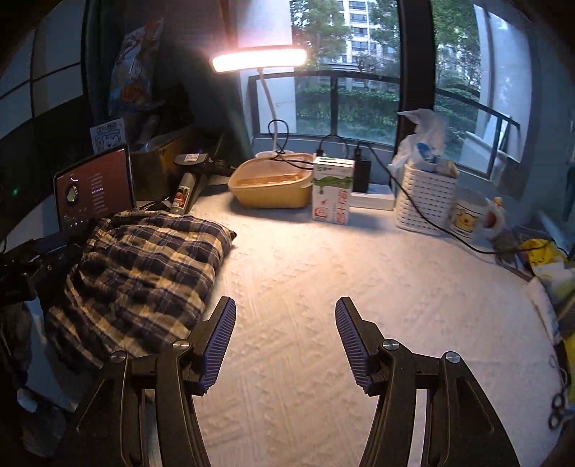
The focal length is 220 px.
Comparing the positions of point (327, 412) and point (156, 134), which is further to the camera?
point (156, 134)

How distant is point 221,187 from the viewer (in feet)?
1.668

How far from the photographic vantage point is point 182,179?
1.299 ft

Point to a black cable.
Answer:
[431, 219]

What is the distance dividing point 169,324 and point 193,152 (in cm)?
37.2

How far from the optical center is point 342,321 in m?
0.103

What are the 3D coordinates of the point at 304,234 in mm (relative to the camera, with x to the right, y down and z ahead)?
(30, -18, 356)

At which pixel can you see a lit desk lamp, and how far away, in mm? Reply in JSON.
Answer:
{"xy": [259, 59], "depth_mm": 250}

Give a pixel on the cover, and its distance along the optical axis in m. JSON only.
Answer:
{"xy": [323, 323], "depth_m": 0.230}

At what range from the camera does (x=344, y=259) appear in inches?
12.01

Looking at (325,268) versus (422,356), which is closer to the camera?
(422,356)

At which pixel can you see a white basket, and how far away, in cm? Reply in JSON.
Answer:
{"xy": [426, 192], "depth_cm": 29.8}

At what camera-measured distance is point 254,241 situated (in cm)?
34.6

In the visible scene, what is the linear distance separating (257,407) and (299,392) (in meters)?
0.042

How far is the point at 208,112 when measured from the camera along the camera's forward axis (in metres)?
0.400

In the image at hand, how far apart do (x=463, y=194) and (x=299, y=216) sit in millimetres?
307

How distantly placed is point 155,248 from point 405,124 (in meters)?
0.497

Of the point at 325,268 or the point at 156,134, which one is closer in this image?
the point at 325,268

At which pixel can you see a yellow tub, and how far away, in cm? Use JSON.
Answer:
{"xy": [271, 185], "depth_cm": 36.2}

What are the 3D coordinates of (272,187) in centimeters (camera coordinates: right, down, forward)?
(-2.3, -9.8, 36.5)

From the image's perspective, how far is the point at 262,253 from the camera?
324 millimetres

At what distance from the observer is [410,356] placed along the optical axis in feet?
0.215

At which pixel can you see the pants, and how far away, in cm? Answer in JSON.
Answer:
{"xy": [144, 273], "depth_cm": 22.6}
